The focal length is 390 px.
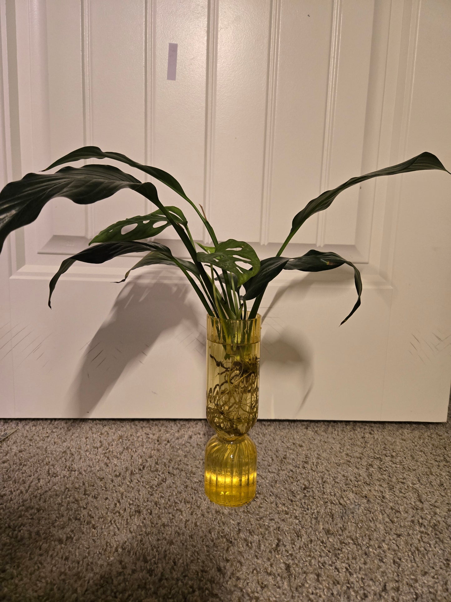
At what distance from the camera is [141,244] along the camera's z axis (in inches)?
22.5

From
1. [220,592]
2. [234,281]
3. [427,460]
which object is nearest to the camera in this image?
[220,592]

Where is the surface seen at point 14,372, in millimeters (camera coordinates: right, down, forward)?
(-486, 164, 888)

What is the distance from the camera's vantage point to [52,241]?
870 mm

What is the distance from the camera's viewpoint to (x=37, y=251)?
34.3 inches

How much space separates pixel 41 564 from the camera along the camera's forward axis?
0.50 metres

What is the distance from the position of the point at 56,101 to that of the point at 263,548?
3.01 ft

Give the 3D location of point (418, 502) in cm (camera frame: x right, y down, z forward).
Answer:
(32, 34, 65)

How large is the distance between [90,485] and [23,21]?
0.92 metres

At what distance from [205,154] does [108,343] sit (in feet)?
1.58

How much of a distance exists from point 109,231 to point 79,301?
1.13 ft

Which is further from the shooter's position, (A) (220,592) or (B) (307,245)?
(B) (307,245)

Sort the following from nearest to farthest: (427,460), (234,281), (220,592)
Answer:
(220,592)
(234,281)
(427,460)

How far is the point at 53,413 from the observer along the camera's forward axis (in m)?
0.91

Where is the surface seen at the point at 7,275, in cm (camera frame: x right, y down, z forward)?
(-49, -6, 86)

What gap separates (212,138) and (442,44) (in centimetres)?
53

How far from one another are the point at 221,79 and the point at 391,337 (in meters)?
0.70

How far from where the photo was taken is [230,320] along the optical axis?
576mm

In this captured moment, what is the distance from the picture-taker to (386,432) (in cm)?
90

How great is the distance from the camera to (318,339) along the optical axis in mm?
915

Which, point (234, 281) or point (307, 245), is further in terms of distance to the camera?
point (307, 245)

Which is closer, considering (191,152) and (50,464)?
(50,464)

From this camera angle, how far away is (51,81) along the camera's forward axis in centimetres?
81
